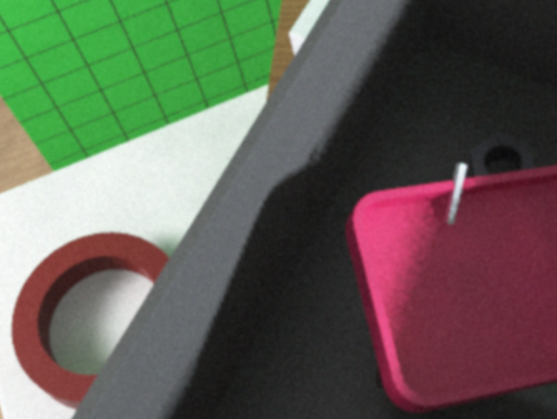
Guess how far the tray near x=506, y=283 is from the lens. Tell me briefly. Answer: Looks like 60.7 cm.
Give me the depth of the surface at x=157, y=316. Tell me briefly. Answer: Looks like 55.0 cm.
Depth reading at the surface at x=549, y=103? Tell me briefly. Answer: Roughly 74.5 cm.
